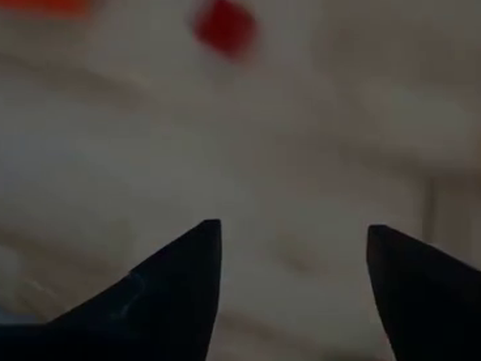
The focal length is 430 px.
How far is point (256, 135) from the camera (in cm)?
29.0
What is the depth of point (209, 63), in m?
0.290
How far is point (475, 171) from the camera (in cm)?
27.5
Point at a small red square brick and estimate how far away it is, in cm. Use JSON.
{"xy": [224, 29], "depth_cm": 26.3}
